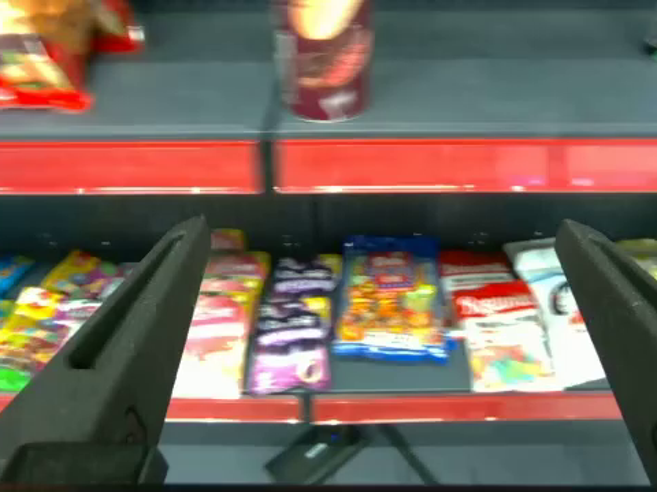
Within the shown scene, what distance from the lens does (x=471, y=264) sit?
0.754 meters

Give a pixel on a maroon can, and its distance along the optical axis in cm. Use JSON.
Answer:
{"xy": [320, 55], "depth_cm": 31.4}

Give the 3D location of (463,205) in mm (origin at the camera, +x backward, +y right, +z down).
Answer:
(-762, 234, -69)

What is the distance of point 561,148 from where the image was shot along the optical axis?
12.66 inches

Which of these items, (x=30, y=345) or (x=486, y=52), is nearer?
(x=486, y=52)

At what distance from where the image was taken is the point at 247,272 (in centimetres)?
76.3

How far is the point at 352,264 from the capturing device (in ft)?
2.432

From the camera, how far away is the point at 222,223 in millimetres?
810

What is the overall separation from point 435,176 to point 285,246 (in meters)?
0.501

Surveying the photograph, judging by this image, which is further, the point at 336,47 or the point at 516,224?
the point at 516,224

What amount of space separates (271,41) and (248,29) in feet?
0.160

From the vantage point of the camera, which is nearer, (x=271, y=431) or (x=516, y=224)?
(x=516, y=224)

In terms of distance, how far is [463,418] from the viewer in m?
0.627

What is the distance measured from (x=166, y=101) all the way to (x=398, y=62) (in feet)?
0.713

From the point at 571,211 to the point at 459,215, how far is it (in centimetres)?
19.9

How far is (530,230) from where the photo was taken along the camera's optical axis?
78.7 cm

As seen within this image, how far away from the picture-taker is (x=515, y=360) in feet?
2.065

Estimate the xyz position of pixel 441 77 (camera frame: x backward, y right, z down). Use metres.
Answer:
(-0.402, 0.103, -0.153)
